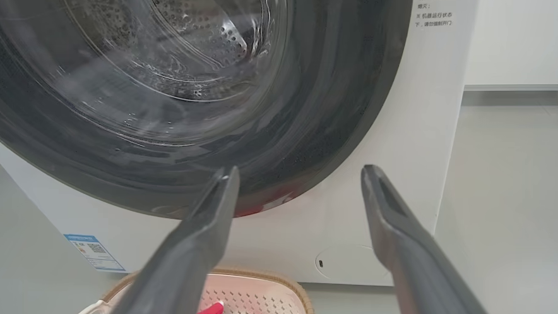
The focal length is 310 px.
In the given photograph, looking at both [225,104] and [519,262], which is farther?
[519,262]

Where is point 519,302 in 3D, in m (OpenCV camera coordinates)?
(0.386, 0.234, 0.449)

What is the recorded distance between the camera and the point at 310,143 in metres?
0.330

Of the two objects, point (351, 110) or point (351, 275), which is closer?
point (351, 110)

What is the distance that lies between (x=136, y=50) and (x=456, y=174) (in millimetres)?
695

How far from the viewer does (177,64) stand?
379 millimetres

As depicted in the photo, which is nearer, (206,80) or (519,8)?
(206,80)

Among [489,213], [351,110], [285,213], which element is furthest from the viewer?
[489,213]

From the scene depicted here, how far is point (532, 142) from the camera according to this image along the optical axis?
2.490 feet

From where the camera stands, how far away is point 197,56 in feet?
1.218

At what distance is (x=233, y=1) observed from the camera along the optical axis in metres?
0.327

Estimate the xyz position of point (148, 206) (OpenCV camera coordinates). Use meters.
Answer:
(-0.165, 0.063, 0.412)

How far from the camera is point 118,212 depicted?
0.490m

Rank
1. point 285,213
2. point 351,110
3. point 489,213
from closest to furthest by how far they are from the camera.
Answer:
point 351,110, point 285,213, point 489,213

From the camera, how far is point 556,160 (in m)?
0.692

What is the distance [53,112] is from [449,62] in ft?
1.427

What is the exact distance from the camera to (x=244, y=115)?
0.356m

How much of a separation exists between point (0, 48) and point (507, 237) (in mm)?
810

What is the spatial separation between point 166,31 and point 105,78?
9.5 centimetres

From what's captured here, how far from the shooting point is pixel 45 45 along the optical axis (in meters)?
0.370

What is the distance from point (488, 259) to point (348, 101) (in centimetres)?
45.5

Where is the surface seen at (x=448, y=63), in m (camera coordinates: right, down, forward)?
(0.158, -0.088, 0.278)

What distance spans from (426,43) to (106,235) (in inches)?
21.49
